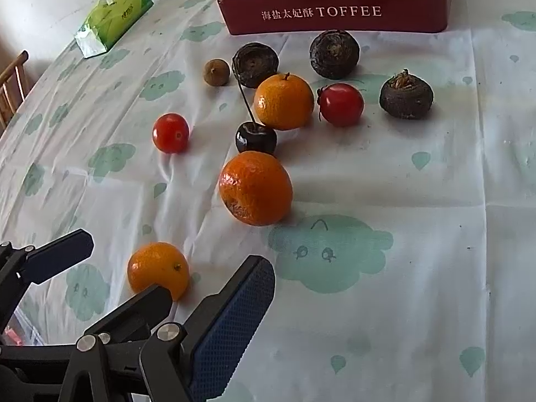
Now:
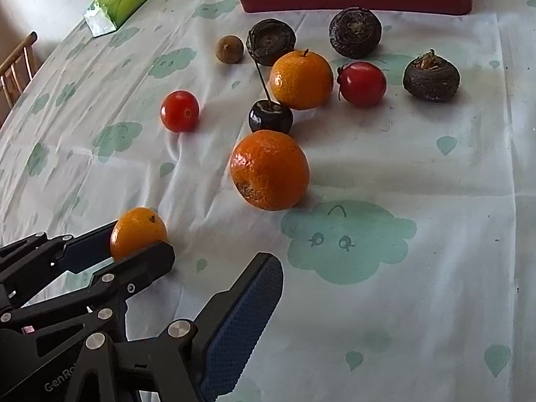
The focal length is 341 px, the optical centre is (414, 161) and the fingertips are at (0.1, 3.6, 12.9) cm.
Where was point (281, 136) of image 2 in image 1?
[265, 156]
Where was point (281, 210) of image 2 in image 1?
[268, 225]
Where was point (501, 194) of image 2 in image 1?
[472, 205]
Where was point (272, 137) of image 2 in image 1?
[257, 158]
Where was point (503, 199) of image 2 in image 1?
[474, 210]
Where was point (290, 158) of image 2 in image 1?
[274, 177]
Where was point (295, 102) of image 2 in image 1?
[278, 123]
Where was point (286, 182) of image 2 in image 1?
[272, 200]
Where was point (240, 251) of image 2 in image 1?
[231, 265]
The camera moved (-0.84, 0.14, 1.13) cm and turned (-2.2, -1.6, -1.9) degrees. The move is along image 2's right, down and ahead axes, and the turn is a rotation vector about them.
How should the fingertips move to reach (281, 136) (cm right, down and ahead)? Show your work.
Match in image 1: (265, 156)
Lens distortion: small
Without the rotation = (265, 156) rotated by (2.2, 1.6, 1.9) degrees = (276, 138)
Shift in x = 276 - 281 = -5 px, too small to triangulate
Depth ≈ 15.7 cm
Right of the camera ≈ -6.5 cm
Down from the camera ≈ -1.2 cm
From the fingertips = (right, down, depth) - fingertips = (-6.5, -1.2, 15.7) - (0.1, 3.6, 12.9) = (-6.6, -4.8, 2.8) cm
Is that point where the fingertips would close? no
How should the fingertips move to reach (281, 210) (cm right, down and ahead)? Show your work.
Match in image 1: (268, 225)
Lens distortion: too large to triangulate
Depth ≈ 16.0 cm
Right of the camera ≈ -6.6 cm
Down from the camera ≈ 2.4 cm
From the fingertips = (right, down, depth) - fingertips = (-6.6, 2.4, 16.0) - (0.1, 3.6, 12.9) = (-6.7, -1.2, 3.1) cm
Is that point where the fingertips would close? no
